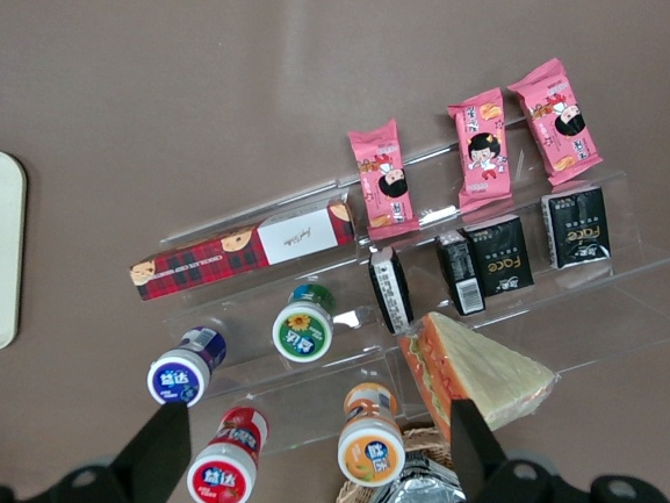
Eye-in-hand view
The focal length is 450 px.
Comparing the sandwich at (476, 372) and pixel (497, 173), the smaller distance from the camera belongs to the sandwich at (476, 372).
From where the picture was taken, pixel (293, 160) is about 55.1 centimetres away.
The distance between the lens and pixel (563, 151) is 46.3 centimetres.
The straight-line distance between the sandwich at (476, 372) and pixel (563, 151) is 26.4 centimetres.
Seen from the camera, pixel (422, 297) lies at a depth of 56.4 centimetres.
